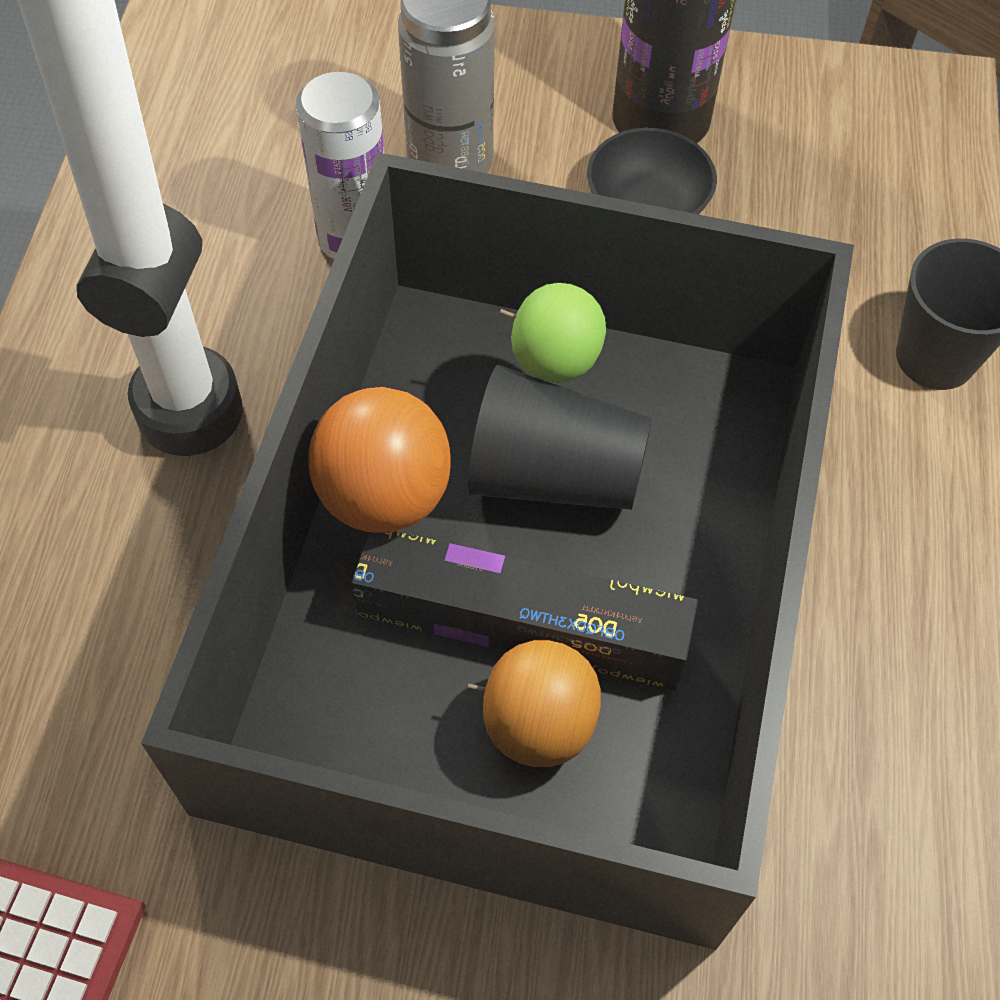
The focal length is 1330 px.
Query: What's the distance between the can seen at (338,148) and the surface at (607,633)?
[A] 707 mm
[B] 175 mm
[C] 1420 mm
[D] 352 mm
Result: D
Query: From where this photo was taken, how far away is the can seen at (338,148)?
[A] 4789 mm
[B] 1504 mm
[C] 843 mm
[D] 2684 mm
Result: C
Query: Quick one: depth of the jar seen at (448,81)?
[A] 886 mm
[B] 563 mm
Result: A
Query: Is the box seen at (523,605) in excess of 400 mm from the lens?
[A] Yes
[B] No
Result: A
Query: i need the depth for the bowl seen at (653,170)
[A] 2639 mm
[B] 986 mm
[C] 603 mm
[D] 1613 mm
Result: B
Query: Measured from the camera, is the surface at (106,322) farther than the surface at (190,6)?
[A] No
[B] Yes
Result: A
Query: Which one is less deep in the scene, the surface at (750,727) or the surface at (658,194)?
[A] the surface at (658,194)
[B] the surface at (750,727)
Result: B
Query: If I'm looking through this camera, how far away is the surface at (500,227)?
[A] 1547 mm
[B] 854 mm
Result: B
